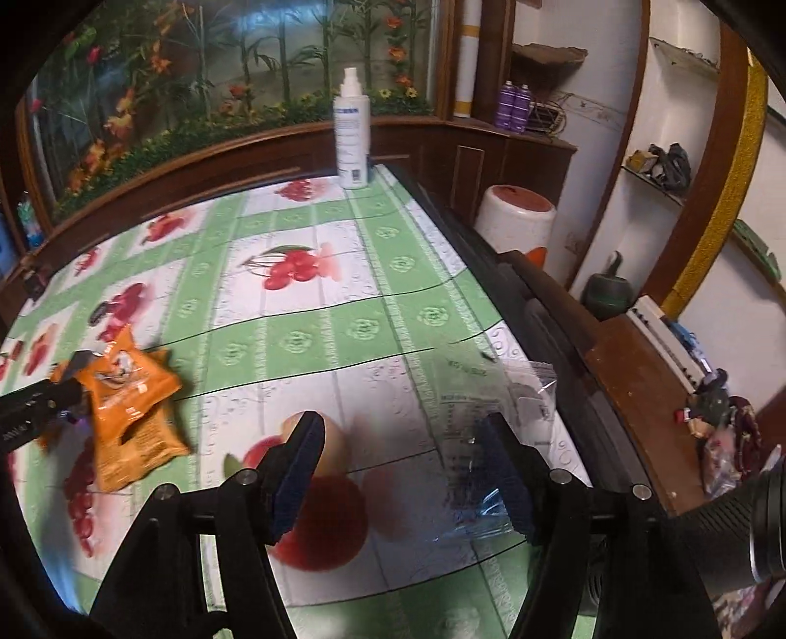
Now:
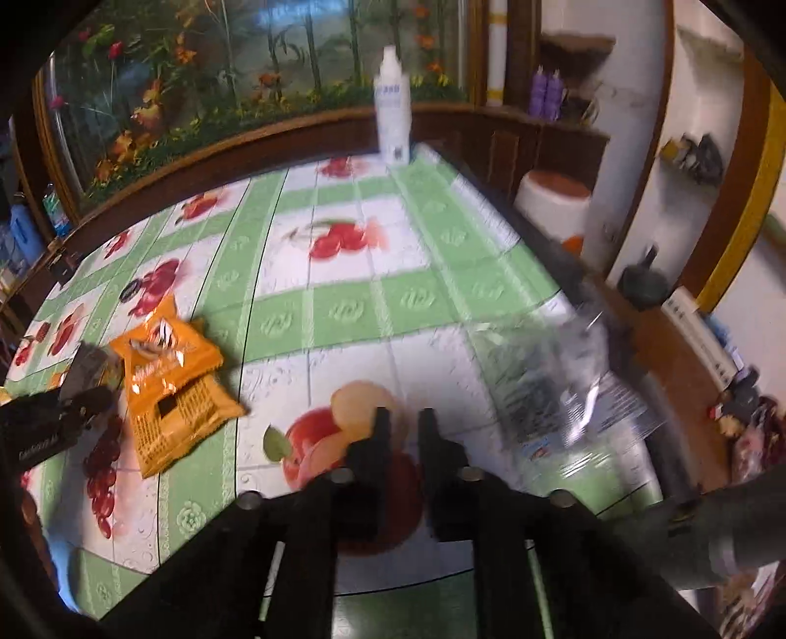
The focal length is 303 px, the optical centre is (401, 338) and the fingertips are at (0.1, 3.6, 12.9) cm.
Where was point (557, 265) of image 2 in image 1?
[501, 291]
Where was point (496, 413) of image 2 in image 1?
[433, 442]
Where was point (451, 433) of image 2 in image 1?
[389, 460]
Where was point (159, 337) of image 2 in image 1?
[121, 368]
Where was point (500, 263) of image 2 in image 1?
[446, 291]
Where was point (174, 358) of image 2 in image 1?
[136, 387]
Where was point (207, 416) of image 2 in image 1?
[156, 451]
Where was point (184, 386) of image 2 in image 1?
[147, 412]
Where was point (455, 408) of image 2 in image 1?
[394, 437]
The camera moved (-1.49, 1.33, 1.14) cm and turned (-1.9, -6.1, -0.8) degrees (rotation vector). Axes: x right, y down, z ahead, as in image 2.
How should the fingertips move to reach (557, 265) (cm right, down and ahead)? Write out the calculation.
In image 1: (501, 291)
Lens distortion: too large to triangulate
Depth ≈ 20.7 cm
Right of the camera ≈ 12.1 cm
Down from the camera ≈ -5.7 cm
From the fingertips = (right, down, depth) − fingertips = (12.1, -5.7, 20.7) − (0.1, 3.6, 12.9) = (12.0, -9.3, 7.8) cm
Would closing now pinch that exact spot? no
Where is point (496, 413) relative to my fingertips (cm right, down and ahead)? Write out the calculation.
In image 1: (433, 442)
Lens distortion: too large to triangulate
Depth ≈ 15.0 cm
Right of the camera ≈ 5.0 cm
Down from the camera ≈ 3.9 cm
From the fingertips = (right, down, depth) − fingertips = (5.0, 3.9, 15.0) − (0.1, 3.6, 12.9) = (4.9, 0.3, 2.1) cm
Would closing now pinch that exact spot? no
